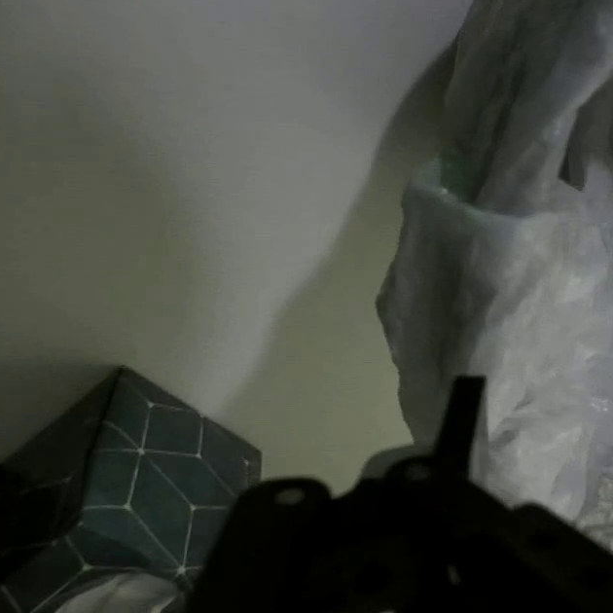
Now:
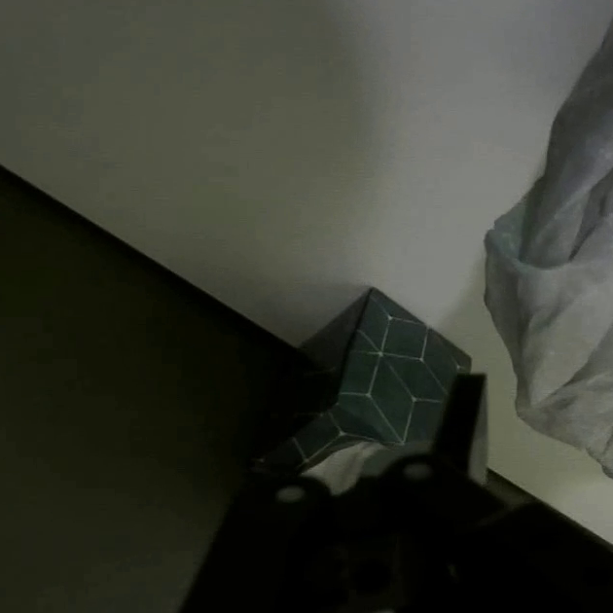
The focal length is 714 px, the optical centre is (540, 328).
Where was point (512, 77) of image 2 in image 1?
[323, 94]
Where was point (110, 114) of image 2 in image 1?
out of view
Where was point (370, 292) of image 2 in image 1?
[119, 372]
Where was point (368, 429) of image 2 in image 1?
[129, 555]
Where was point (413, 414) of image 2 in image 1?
[192, 527]
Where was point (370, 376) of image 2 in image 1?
[128, 481]
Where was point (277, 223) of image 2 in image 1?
out of view
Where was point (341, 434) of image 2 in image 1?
[84, 568]
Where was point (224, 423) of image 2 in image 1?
out of view
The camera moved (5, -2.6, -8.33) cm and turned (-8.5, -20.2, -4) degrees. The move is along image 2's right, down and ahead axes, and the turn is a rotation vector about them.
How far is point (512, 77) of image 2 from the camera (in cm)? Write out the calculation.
Match in image 1: (323, 94)
Lens distortion: small
With the camera's turn undone = (323, 94) rotated by (8.5, 20.2, 4) degrees = (597, -25)
Shift in y = -25 - 77 = -102 px
Pixels from centre = -25 - 328 = -353 px
Depth = (focal length * move down - pixels from centre * move ahead) / shift = (714 * (-2.6) - (-353) * (-8.33)) / (-102) = (-1856.4 - 2940.49) / (-102) = -4796.89 / (-102) = 47.0 cm
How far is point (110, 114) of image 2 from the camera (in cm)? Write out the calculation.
Match in image 1: out of view, so can't triangulate
Estimated depth ≈ 49.9 cm
